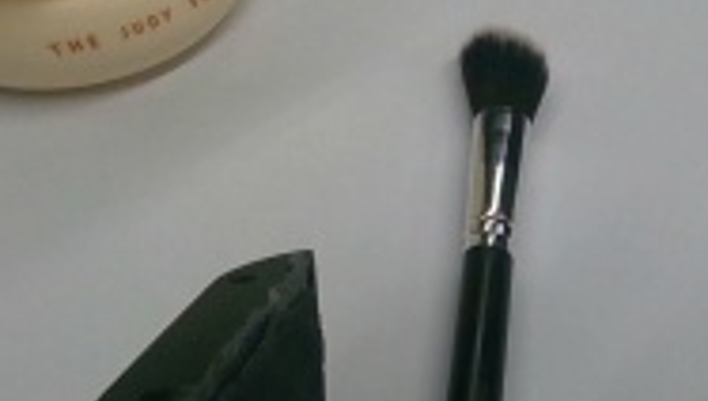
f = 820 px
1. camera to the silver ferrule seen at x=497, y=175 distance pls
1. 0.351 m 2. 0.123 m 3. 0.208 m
3
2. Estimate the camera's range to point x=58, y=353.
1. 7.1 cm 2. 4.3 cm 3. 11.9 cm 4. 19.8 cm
4
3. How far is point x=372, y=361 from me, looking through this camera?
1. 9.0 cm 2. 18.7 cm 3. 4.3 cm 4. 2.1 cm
2
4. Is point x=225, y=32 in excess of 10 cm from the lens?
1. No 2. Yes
2
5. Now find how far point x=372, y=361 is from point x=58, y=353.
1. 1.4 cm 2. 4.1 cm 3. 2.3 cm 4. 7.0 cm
4
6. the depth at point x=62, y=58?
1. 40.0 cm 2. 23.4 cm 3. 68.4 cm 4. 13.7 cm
2
